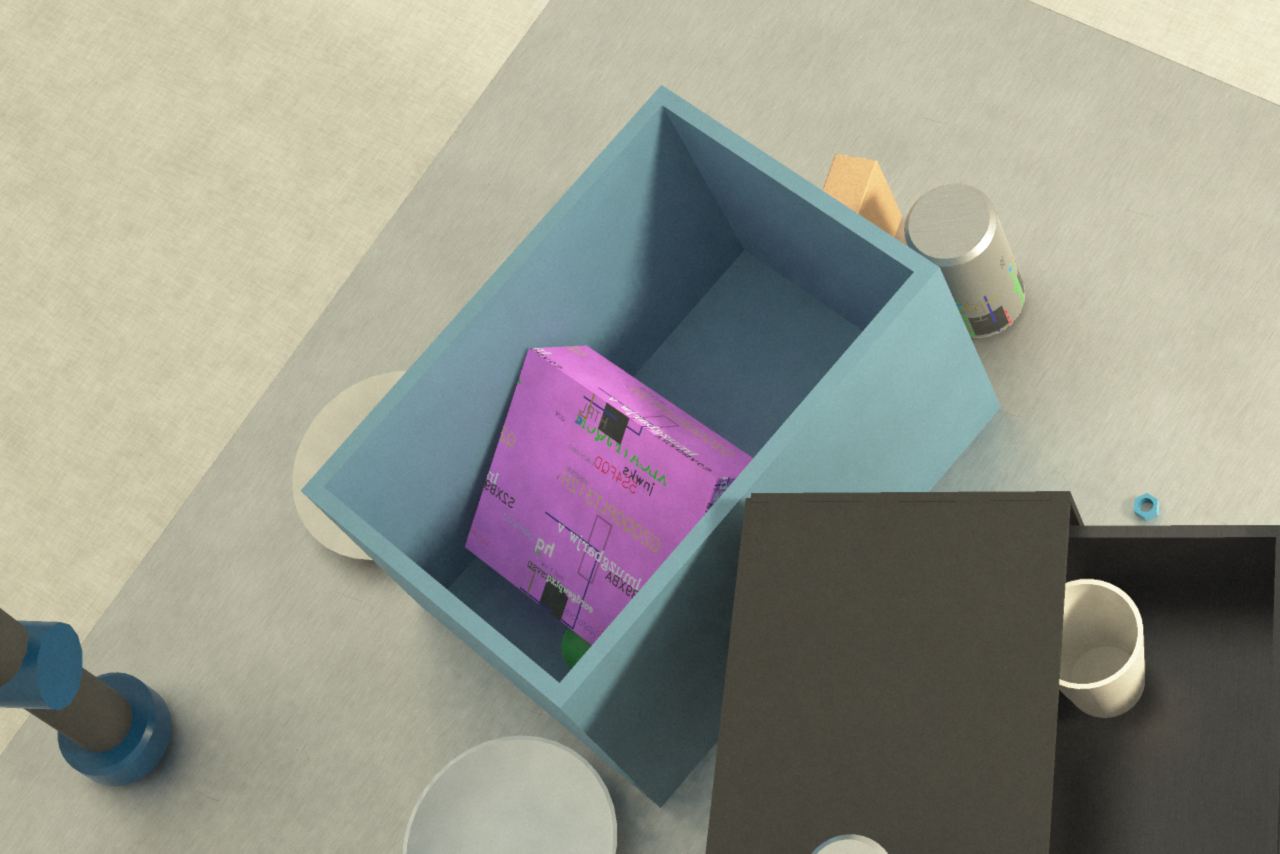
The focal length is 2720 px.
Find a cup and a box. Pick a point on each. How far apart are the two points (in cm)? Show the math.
Cup: pixel (1101, 649), depth ≈ 173.9 cm
Box: pixel (593, 486), depth ≈ 190.7 cm
Gap across the image ≈ 34.3 cm
Depth gap = 190.7 - 173.9 = 16.8 cm
Distance = √(gap across the image² + depth gap²) = √(34.3² + 16.8²) = 38.2 cm
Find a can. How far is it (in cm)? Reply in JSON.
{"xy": [968, 255], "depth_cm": 189.5}
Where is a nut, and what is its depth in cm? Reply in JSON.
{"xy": [1143, 500], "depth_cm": 190.4}
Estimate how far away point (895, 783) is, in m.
1.630
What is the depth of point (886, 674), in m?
1.661
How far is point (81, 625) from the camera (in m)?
2.959
